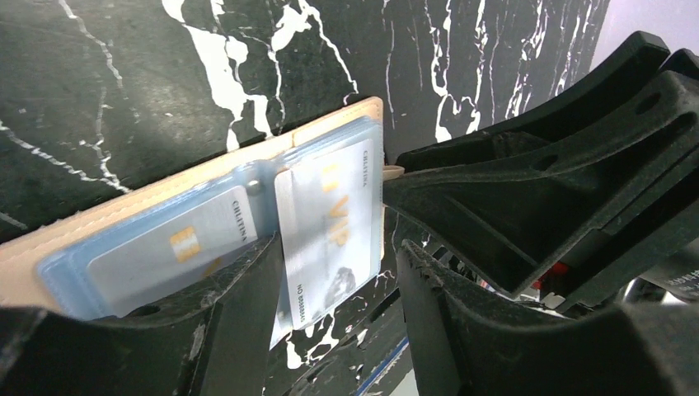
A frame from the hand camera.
### What's the camera's distance to the white VIP card at [324, 189]? Report lengths in cm.
About 15.5 cm.

### Work out how far left or right the white VIP card at [324, 189] is from the claw. Report lengths in cm.
Left: 0.6 cm.

### How much lateral travel brings the tool tip in line with the whitish-grey credit card at [180, 251]? Report lengths in cm.
Left: 5.2 cm.

### What is the depth value of the whitish-grey credit card at [180, 251]? Report lengths in cm.
About 12.0 cm.

